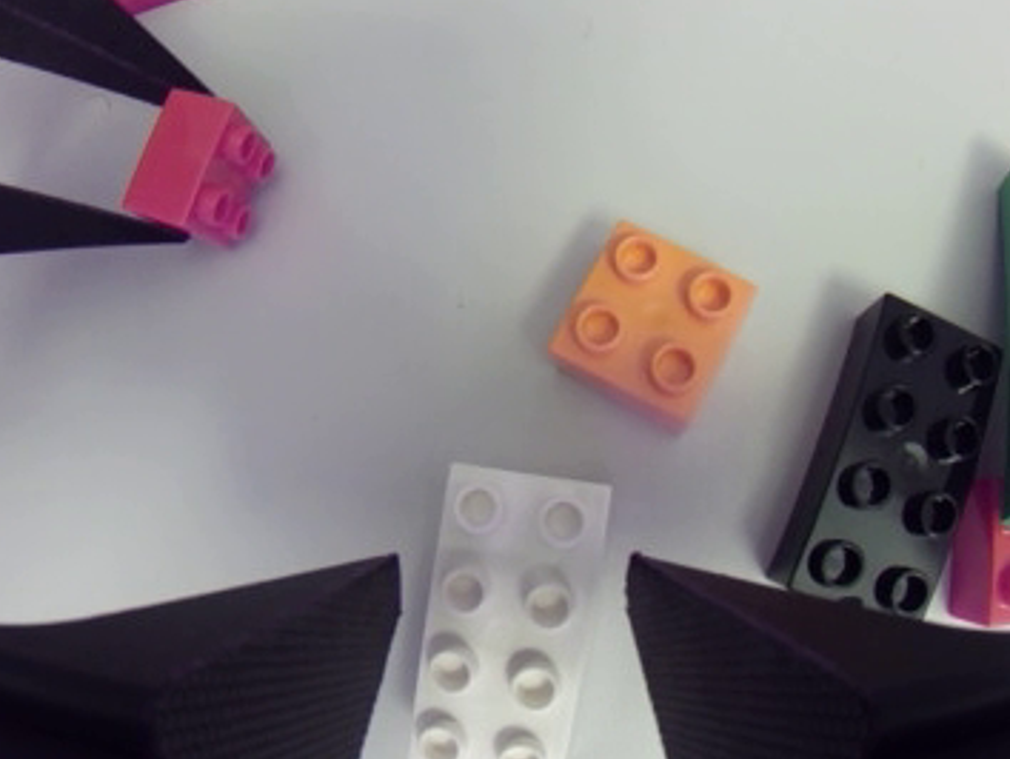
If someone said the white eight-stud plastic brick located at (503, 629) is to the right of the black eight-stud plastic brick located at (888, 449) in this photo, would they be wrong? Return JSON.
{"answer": "yes"}
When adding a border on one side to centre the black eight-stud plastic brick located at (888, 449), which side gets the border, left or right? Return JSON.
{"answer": "right"}
